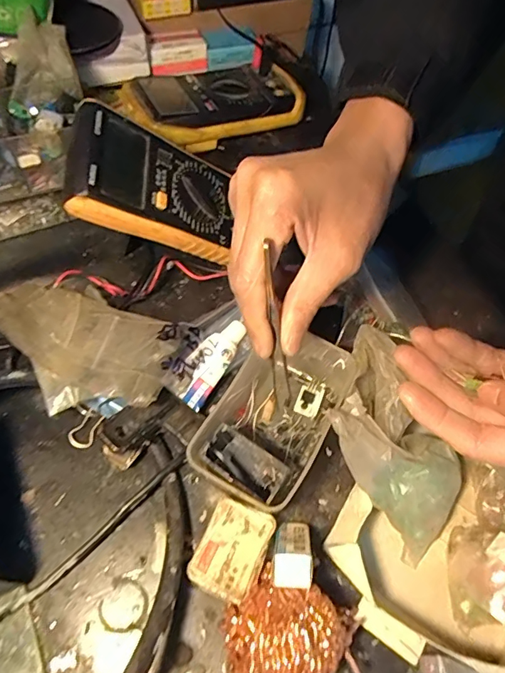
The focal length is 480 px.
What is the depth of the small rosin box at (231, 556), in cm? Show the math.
Endpoints: (252, 508), (211, 595)
Physical span ≈ 6.3 cm
Span in pixels = √((252 − 211)² + (595 − 508)²) = 96 px
Depth = focal length × physical span / span in pixels = 480 × 6.3 / 96 = 31.5 cm
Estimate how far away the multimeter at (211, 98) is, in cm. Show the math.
Endpoints: (120, 111), (304, 91)
Physical span ≈ 20.3 cm
Span in pixels = √((304 − 120)² + (111 − 91)²) = 185 px
Depth = focal length × physical span / span in pixels = 480 × 20.3 / 185 = 52.7 cm
